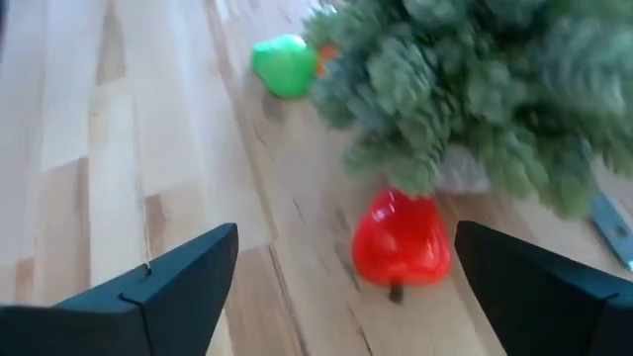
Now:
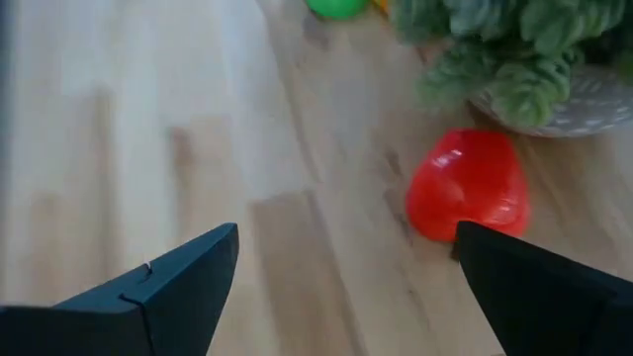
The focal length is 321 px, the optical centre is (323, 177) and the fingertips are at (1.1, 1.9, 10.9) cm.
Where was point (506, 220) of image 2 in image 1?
[432, 265]
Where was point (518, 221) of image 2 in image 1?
[441, 266]
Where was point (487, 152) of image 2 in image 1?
[413, 208]
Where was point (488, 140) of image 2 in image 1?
[413, 199]
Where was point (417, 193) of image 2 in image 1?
[360, 244]
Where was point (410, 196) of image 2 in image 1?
[355, 247]
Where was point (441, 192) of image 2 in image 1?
[379, 243]
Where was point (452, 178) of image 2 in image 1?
[387, 231]
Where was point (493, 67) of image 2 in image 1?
[392, 152]
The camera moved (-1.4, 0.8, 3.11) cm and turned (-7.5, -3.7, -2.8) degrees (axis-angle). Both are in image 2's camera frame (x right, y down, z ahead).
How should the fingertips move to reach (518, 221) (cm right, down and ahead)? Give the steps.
Same point in image 1: (441, 266)
Lens distortion: small
With the camera's turn undone = (441, 266) rotated by (7.5, 3.7, 2.8) degrees = (458, 230)
Parallax in x = 458 - 518 = -60 px
Pixels from centre = 458 - 323 = 135 px
Depth = (focal length * move right - pixels from centre * move ahead) / parallax = (321 * (-1.4) - 135 * 3.11) / (-60) = (-449.4 - 419.85) / (-60) = -869.25 / (-60) = 14.5 cm
Right of the camera = (x - centre x) * depth / focal length = (518 - 323) * 14.5 / 321 = 8.8 cm
Down from the camera = (y - centre y) * depth / focal length = (221 - 177) * 14.5 / 321 = 2.0 cm
From the fingertips = (right, down, depth) - fingertips = (8.8, 2.0, 14.5) - (1.1, 1.9, 10.9) = (7.7, 0.1, 3.6) cm
Would the fingertips close on that exact spot? no
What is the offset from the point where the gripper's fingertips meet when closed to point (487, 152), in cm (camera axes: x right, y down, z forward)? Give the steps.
Same point in image 1: (413, 208)
Lens distortion: small
With the camera's turn undone = (413, 208) rotated by (7.5, 3.7, 2.8) degrees = (435, 171)
Parallax in x = 435 - 487 = -52 px
Pixels from centre = 435 - 323 = 112 px
Depth = (focal length * move right - pixels from centre * move ahead) / parallax = (321 * (-1.4) - 112 * 3.11) / (-52) = (-449.4 - 348.32) / (-52) = -797.72 / (-52) = 15.3 cm
Right of the camera = (x - centre x) * depth / focal length = (487 - 323) * 15.3 / 321 = 7.8 cm
Down from the camera = (y - centre y) * depth / focal length = (152 - 177) * 15.3 / 321 = -1.2 cm
From the fingertips = (right, down, depth) - fingertips = (7.8, -1.2, 15.3) - (1.1, 1.9, 10.9) = (6.7, -3.1, 4.4) cm
Would the fingertips close on that exact spot? no
